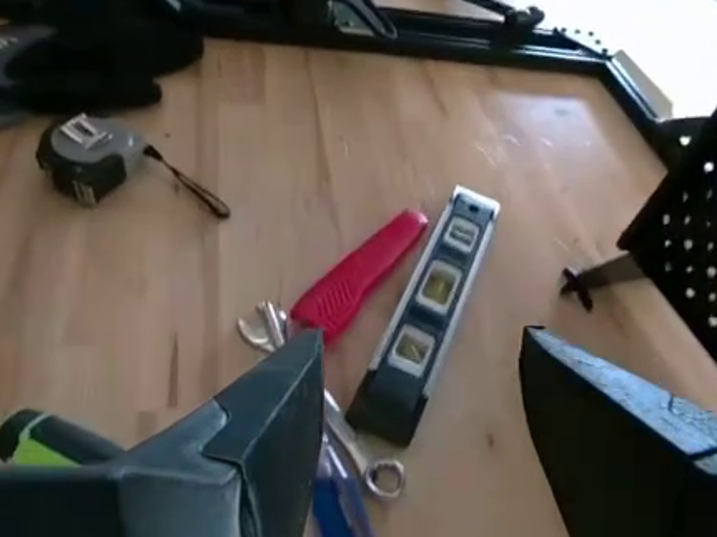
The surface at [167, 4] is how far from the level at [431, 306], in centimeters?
Approximately 38.1 centimeters.
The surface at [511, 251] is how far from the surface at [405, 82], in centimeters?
Approximately 23.5 centimeters.
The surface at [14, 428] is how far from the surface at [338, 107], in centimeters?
Approximately 36.7 centimeters.
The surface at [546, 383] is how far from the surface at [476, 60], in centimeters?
Approximately 58.8 centimeters.
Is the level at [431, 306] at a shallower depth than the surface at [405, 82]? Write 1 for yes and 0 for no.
1
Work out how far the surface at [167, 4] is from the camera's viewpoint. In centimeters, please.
Approximately 50.0 centimeters.
